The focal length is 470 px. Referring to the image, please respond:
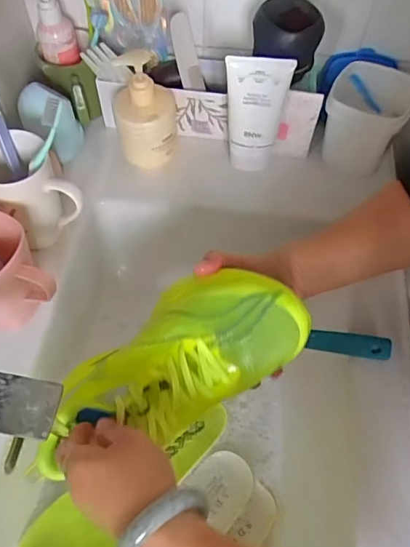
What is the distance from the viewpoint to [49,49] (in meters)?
0.587

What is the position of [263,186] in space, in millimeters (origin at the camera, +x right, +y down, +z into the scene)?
(80, -121, 661)

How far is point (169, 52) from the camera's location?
0.650 metres

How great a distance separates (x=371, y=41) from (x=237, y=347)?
1.467ft

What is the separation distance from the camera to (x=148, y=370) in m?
0.406

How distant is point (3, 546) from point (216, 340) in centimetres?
31.6

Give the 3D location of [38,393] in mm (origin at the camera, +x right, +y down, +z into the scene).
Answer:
(-118, 85, 324)

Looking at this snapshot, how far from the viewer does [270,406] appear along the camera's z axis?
56.1 cm

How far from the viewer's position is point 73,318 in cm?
57.6

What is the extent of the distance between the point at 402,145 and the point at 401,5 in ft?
0.622

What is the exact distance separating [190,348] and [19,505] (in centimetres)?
27.0

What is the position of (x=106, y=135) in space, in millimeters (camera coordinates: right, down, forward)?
(-141, -193, 658)

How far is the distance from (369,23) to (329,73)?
74 millimetres

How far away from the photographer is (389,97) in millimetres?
590

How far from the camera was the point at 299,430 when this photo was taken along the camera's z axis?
21.53 inches

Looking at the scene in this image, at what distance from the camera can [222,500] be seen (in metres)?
0.500

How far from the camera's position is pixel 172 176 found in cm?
63.6
